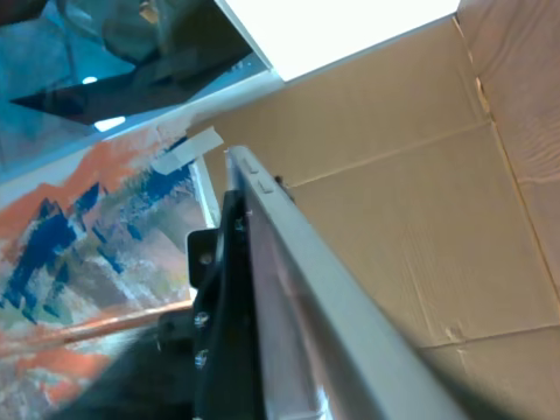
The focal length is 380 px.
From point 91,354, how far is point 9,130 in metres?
0.600

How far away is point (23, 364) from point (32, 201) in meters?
0.475

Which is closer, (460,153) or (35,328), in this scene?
(460,153)

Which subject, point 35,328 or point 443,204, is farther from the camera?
point 35,328

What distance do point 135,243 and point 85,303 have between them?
9.20 inches

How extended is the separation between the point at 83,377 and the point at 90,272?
0.289 metres

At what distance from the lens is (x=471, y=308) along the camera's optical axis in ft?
2.414

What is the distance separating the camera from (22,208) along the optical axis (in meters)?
1.019

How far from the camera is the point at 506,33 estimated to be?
55.9 centimetres

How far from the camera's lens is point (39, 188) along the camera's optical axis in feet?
3.296

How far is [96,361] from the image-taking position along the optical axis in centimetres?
96.5

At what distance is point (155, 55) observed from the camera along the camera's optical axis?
68.2cm

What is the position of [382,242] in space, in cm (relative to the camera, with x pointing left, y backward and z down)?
(-20.1, -77.5, 6.4)

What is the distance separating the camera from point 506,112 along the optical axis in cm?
64.8

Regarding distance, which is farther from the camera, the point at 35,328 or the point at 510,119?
the point at 35,328

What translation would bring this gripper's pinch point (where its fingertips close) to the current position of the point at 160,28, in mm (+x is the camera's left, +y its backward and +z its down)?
(191, -518, -337)

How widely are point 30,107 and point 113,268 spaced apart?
42.7 centimetres

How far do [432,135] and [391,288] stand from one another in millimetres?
307

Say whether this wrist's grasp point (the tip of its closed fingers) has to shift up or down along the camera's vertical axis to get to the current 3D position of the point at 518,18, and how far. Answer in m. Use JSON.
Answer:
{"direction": "up", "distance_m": 0.283}

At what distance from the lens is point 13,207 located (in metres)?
1.029

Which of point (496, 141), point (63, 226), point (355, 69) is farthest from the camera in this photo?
point (63, 226)

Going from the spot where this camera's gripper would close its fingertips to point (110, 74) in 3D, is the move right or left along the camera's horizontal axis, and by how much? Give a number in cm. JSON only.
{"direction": "left", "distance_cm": 31.9}

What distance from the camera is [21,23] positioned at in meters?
0.522

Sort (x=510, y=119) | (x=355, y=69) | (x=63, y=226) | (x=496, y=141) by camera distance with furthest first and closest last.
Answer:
(x=63, y=226)
(x=355, y=69)
(x=496, y=141)
(x=510, y=119)

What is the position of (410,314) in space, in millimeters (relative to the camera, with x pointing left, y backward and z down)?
(-253, -765, 205)

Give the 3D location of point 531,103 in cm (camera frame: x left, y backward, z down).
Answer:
(-35.1, -55.8, -15.0)

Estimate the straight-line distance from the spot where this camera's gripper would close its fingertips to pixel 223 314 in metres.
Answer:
0.024
